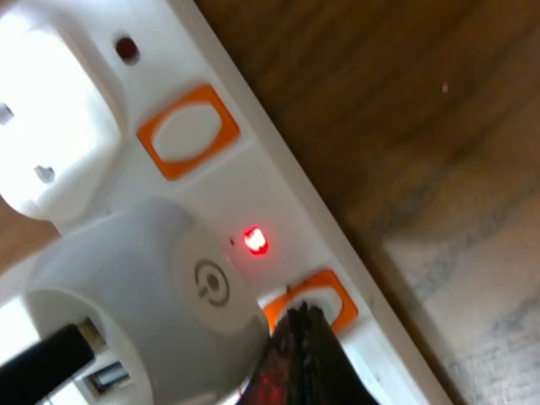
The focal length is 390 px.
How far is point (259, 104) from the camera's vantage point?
10.9 centimetres

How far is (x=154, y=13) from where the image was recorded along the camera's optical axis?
0.302 ft

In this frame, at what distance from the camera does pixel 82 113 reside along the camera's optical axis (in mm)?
95

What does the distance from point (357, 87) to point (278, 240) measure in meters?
0.045

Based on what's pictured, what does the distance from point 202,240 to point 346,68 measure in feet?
0.194

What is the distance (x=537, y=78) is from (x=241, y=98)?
0.236 feet

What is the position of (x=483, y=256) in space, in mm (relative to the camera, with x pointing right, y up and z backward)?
(59, -15, -105)

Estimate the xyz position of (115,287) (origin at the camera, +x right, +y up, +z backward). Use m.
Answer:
(-0.027, -0.015, -0.069)

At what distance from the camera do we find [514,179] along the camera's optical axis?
97 millimetres

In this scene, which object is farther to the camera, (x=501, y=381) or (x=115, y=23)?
(x=501, y=381)

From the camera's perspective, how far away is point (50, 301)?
0.238ft

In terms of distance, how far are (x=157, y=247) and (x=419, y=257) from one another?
75mm

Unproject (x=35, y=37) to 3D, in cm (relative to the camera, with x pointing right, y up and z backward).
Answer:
(-5.6, 4.0, -9.4)

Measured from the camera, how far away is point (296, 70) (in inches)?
4.16

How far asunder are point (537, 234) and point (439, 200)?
1.05 inches

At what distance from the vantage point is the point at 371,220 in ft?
0.364

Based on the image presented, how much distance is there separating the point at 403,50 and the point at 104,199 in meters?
0.087

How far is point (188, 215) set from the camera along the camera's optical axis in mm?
81

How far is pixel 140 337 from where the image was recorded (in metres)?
0.069
